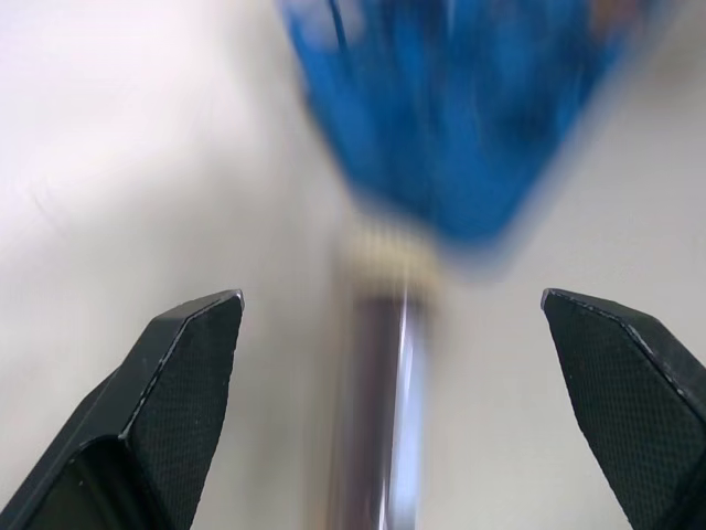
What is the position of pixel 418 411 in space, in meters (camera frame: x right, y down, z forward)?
(0.022, 0.048, 0.145)

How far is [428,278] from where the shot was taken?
16.5 centimetres

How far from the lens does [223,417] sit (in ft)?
0.285

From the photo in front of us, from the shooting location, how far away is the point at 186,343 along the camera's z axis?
0.072m

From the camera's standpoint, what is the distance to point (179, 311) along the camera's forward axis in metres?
0.080

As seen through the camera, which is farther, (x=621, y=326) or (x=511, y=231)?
(x=511, y=231)

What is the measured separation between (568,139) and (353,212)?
9.7cm

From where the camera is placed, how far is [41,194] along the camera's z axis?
0.665ft

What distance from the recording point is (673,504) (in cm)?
6.2

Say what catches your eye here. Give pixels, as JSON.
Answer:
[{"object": "loose dark tube", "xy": [373, 425]}]

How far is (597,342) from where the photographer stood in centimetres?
8.0

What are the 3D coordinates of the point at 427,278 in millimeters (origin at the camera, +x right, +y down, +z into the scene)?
(28, 4, 165)

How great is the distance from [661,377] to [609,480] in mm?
26

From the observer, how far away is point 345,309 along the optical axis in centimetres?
16.3

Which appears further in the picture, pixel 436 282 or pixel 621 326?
pixel 436 282

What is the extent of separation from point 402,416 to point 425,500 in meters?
0.026

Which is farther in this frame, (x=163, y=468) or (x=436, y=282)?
(x=436, y=282)
